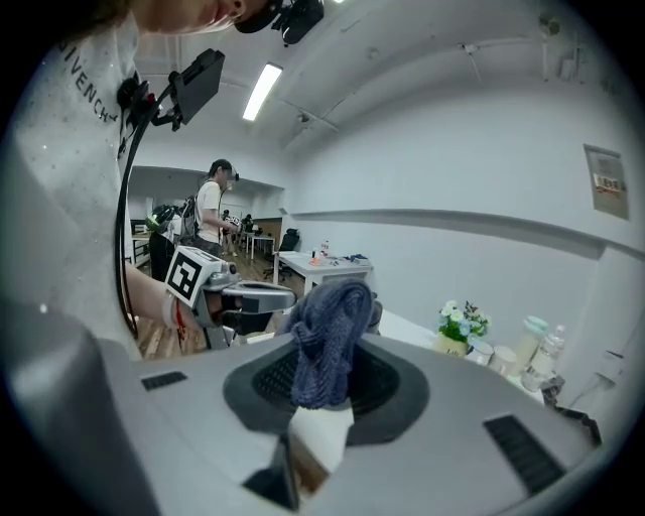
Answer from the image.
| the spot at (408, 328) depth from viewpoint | 54.3 centimeters. |
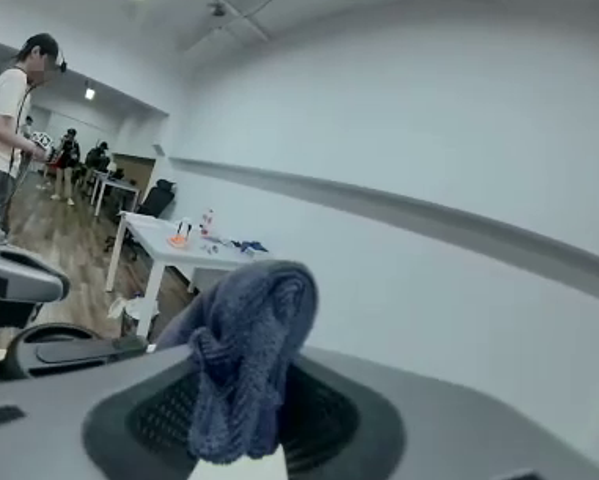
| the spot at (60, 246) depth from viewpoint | 189.1 centimeters. |
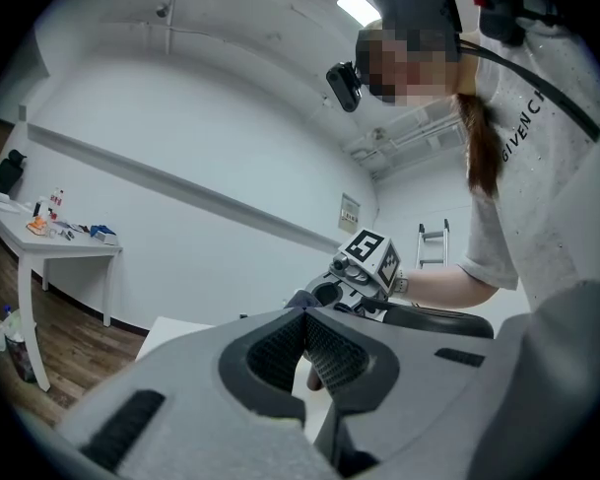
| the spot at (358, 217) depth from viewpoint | 243.6 centimeters. |
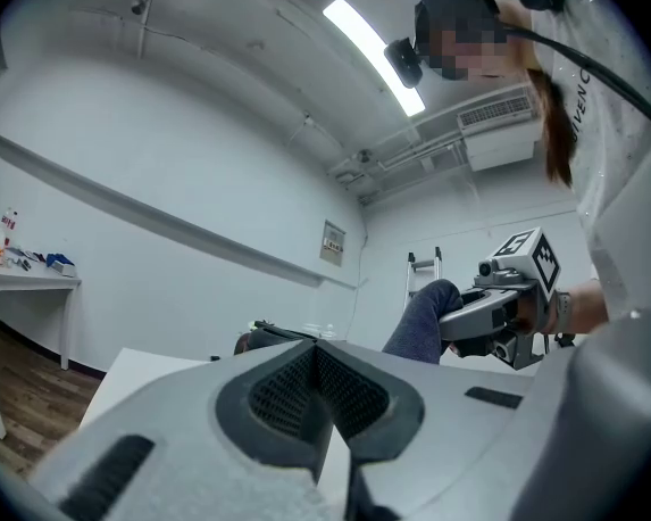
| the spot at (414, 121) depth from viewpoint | 167.9 centimeters. |
